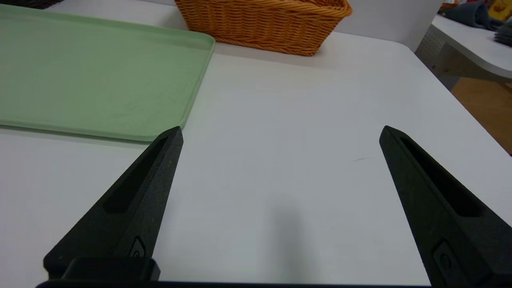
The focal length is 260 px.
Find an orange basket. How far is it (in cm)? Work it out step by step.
Pixel: (265, 25)
Opposite edges: (188, 28), (334, 28)
Size in the image = 334 - 188 = 146 px
Real size ~ 24.2 cm
Depth = focal length * real size / size in the image = 260 * 24.2 / 146 = 43.1 cm
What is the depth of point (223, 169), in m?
0.24
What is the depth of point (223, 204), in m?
0.22
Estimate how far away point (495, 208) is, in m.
0.25
